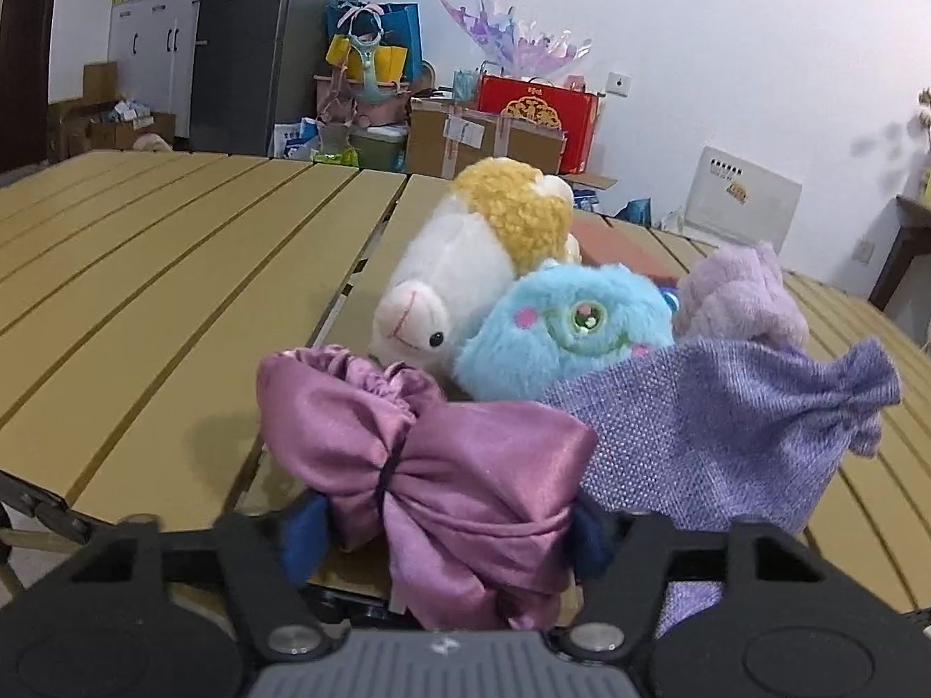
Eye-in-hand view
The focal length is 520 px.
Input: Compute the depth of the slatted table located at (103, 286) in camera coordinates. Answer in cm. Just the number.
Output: 26.8
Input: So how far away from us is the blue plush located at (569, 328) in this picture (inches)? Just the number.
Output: 7.2
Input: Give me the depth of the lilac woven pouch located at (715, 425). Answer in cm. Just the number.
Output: 16.2
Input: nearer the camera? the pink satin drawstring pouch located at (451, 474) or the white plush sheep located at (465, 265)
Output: pink satin drawstring pouch
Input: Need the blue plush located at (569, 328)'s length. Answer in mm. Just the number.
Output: 86
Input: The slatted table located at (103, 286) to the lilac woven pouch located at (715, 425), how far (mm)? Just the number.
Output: 331
